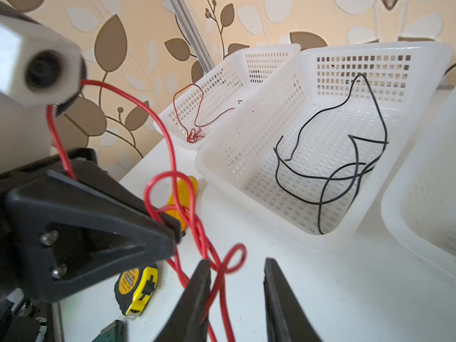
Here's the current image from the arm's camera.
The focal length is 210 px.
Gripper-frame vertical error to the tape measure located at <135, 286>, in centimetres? The up/down offset of the tape measure located at <135, 286> from the tool axis, in the gripper's frame, is 23.4 centimetres down.
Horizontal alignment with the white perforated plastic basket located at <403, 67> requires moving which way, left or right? It's right for the white perforated plastic basket located at <403, 67>.
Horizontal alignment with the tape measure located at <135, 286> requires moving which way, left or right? It's left for the tape measure located at <135, 286>.
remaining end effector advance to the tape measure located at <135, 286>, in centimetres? 14.2 centimetres along the approach axis.
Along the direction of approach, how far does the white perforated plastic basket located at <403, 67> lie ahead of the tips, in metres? 0.296 metres ahead.
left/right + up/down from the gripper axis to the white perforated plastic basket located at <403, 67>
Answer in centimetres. Aligning the claw with the white perforated plastic basket located at <403, 67> in the gripper's own frame takes 27.4 centimetres to the right and 5.3 centimetres up.
